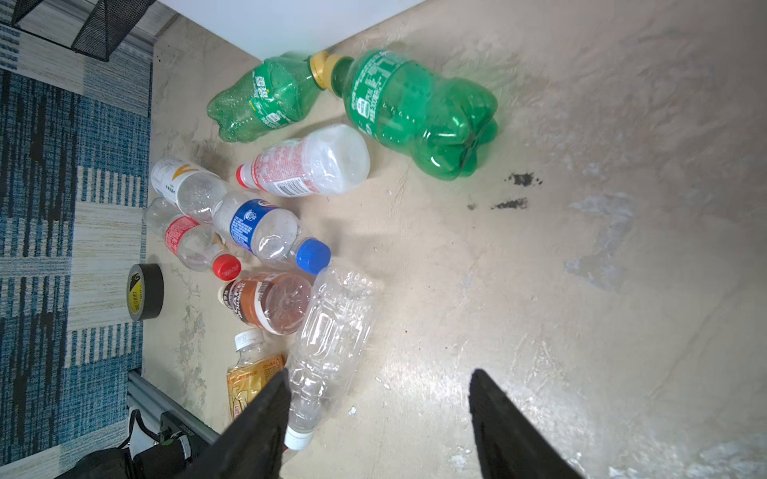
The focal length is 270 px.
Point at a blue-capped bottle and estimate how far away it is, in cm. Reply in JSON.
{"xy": [265, 228], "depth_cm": 26.8}
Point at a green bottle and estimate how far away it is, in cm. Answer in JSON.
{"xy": [427, 115], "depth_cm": 17.5}
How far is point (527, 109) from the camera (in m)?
0.193
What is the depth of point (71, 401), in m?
0.556
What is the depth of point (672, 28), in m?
0.154
